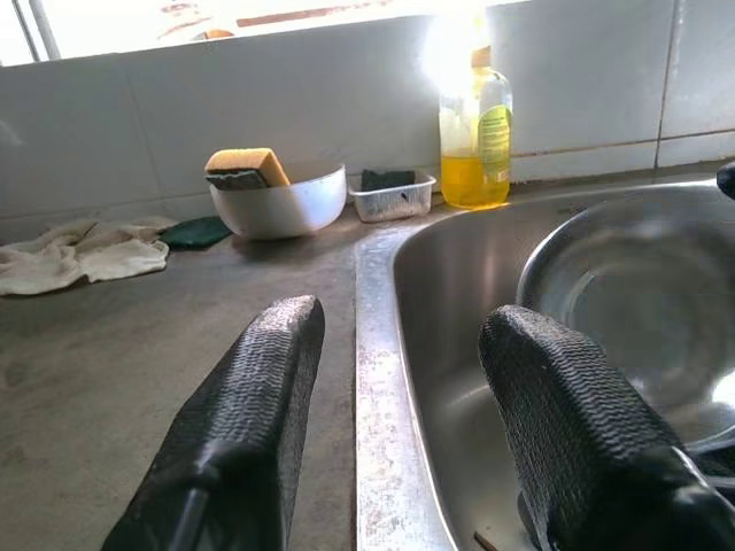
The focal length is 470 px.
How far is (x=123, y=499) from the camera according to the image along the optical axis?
0.177 meters

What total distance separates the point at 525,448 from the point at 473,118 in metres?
0.435

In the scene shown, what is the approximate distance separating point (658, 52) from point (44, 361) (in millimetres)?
640

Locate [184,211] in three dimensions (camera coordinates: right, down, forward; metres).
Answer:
(-0.232, -0.078, 0.573)

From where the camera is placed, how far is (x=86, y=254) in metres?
0.495

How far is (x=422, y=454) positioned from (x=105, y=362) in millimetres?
212

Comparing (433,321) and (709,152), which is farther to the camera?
(709,152)

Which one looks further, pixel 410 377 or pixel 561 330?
pixel 410 377

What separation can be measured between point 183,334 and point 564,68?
1.560ft

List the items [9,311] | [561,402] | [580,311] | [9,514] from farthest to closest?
[9,311] > [580,311] > [9,514] > [561,402]

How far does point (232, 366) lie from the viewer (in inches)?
2.67

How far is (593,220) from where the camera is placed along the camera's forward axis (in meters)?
0.305

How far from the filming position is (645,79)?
1.709ft

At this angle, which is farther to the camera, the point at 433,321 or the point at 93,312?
the point at 433,321

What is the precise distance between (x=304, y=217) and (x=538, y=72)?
30.6cm

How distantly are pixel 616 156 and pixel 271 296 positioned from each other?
44.5 cm

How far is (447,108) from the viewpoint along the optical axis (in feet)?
1.573

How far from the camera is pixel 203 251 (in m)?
0.471

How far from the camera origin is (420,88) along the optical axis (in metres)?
0.516

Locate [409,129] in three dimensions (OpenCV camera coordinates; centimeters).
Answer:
(4.1, -16.6, 53.2)

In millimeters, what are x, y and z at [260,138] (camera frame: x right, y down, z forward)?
(-131, -159, 540)

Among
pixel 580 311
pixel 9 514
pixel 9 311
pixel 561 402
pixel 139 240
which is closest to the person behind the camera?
pixel 561 402

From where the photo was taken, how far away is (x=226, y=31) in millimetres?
725
